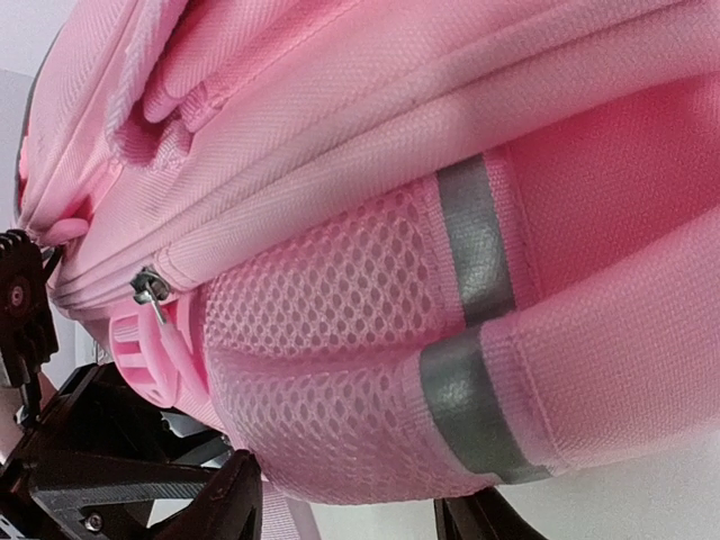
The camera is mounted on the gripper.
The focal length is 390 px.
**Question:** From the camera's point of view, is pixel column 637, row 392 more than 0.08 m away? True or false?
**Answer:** false

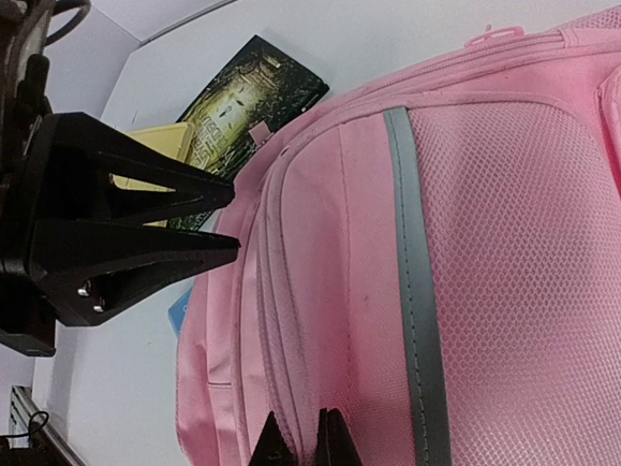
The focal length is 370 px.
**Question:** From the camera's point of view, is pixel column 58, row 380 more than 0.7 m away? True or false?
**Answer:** false

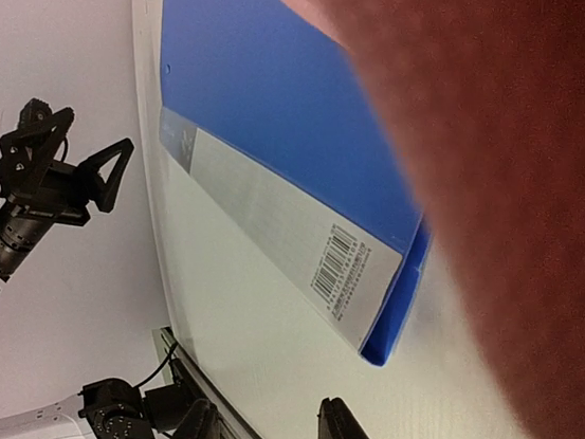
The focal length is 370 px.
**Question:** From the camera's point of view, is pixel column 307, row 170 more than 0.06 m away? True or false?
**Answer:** true

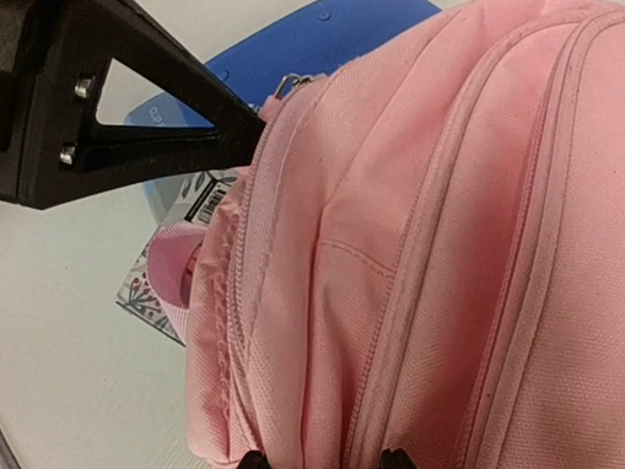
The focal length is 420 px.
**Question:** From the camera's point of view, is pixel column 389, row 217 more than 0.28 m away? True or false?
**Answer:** false

